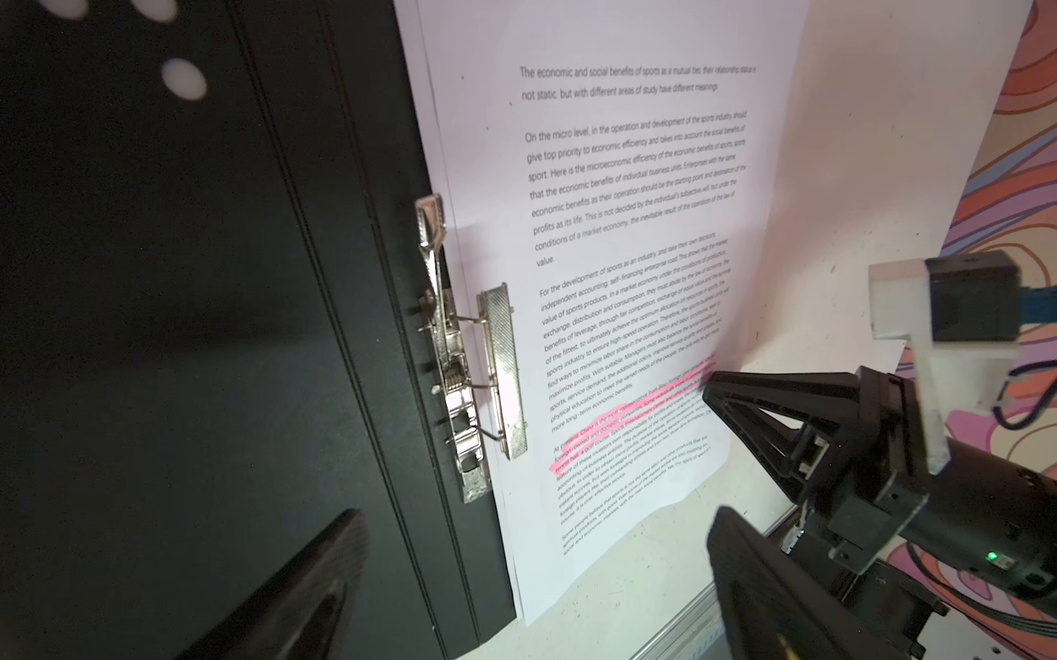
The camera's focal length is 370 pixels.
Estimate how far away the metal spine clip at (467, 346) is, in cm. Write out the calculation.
Physical span ≈ 3.3 cm
Edges: (434, 350), (513, 341)
Span in pixels = √((513 − 434)² + (350 − 341)²) = 80 px
Distance = focal length × physical span / span in pixels = 370 × 3.3 / 80 = 15.3 cm
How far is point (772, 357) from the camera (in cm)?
31.4
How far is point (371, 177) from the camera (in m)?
0.118
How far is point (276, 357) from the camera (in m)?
0.119
